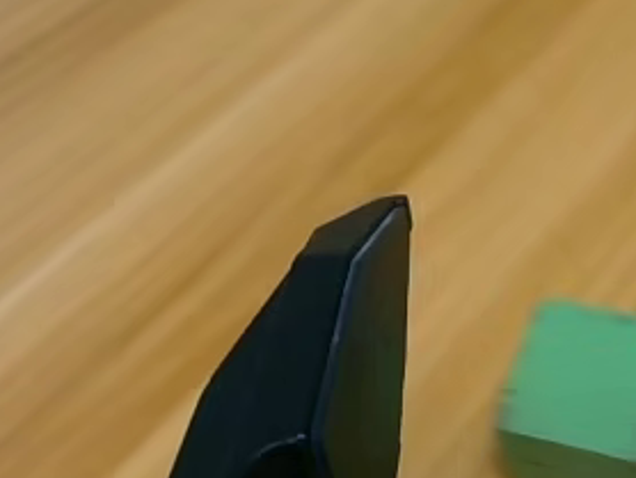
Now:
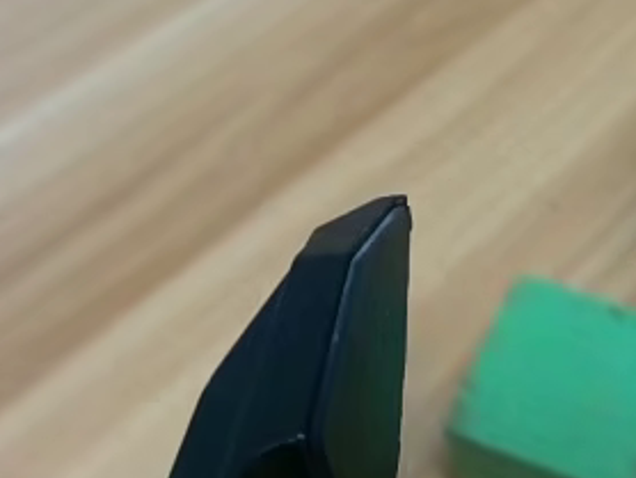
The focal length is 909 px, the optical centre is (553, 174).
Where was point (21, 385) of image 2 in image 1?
[142, 436]
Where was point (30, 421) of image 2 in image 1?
[154, 464]
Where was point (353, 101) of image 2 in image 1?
[384, 170]
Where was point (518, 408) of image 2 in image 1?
[550, 404]
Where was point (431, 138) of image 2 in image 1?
[454, 194]
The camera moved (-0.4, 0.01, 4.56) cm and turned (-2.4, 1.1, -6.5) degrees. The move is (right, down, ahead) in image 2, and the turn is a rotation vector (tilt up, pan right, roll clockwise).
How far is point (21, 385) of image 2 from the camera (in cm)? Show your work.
In image 1: (142, 436)
Lens distortion: small
Without the rotation = (142, 436) rotated by (2.4, -1.1, 6.5) degrees = (100, 349)
Disparity in x = 100 - 21 = 79 px
Pixels from centre = 100 - 553 = -453 px
Depth = (focal length × move right - pixels from centre × move ahead) / disparity = (909 × (-0.4) - (-453) × 4.56) / 79 = (-363.6 - (-2065.68)) / 79 = 1702.08 / 79 = 21.5 cm
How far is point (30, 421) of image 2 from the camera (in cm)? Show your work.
In image 1: (154, 464)
Lens distortion: small
Without the rotation = (154, 464) rotated by (2.4, -1.1, 6.5) degrees = (110, 377)
Disparity in x = 110 - 30 = 80 px
Pixels from centre = 110 - 553 = -443 px
Depth = (focal length × move right - pixels from centre × move ahead) / disparity = (909 × (-0.4) - (-443) × 4.56) / 80 = (-363.6 - (-2020.08)) / 80 = 1656.48 / 80 = 20.7 cm
